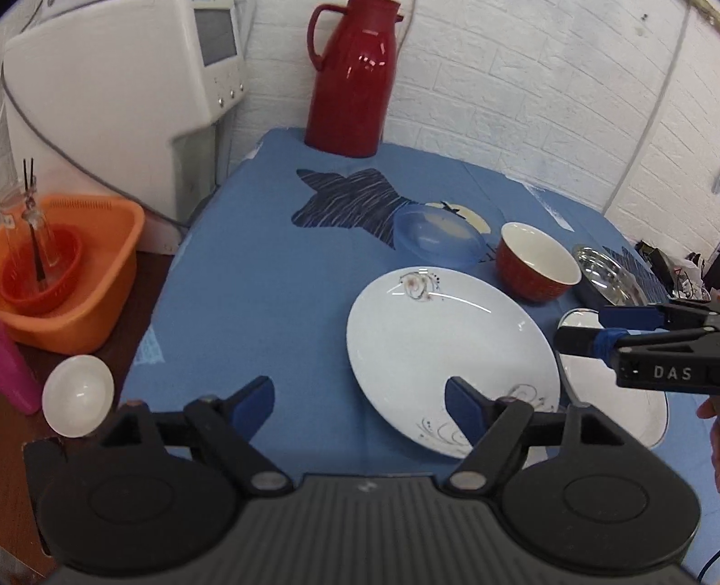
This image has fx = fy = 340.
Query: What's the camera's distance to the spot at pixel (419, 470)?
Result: 7.9 inches
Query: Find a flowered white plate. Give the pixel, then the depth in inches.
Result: (451, 357), 10.9 inches
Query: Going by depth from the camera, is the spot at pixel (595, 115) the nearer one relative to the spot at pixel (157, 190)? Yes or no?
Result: no
